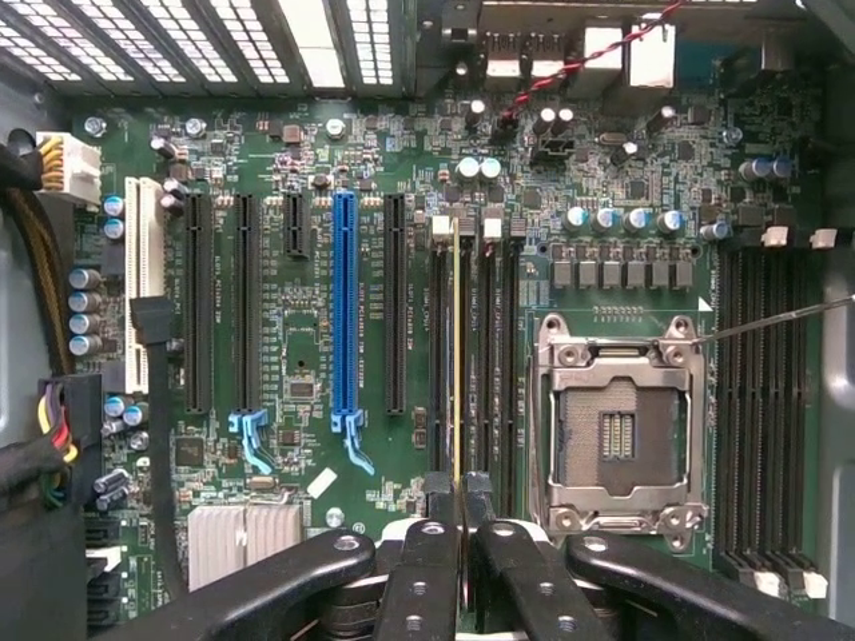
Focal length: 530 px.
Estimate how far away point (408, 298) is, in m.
0.225
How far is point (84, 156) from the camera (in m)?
0.208
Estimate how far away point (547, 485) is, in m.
0.225
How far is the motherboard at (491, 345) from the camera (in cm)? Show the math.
True size ≈ 32.2 cm
Edge pixels: (78, 362), (818, 332)
Apparent size = √((818 − 78)² + (362 − 332)²) = 741 px
Distance = focal length × true size / apparent size = 530 × 32.2 / 741 = 23.0 cm
